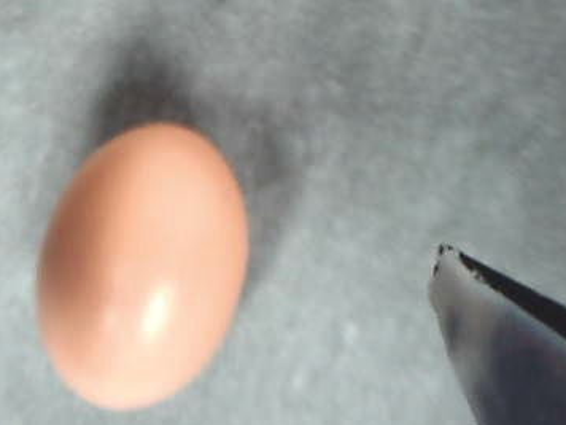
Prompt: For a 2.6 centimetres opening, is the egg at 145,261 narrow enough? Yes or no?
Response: no

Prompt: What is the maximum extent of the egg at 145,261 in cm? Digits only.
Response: 6.0

